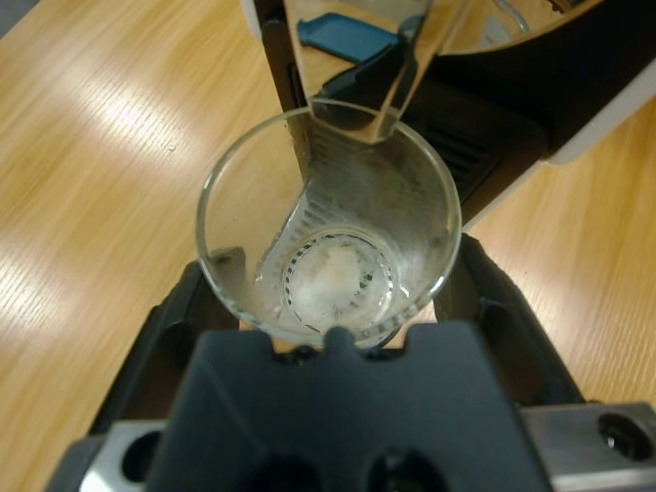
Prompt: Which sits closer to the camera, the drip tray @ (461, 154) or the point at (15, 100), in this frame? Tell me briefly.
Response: That would be the drip tray @ (461, 154).

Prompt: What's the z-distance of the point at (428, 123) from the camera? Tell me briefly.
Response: Around 87 mm.

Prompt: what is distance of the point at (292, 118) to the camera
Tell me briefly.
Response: Approximately 89 mm.

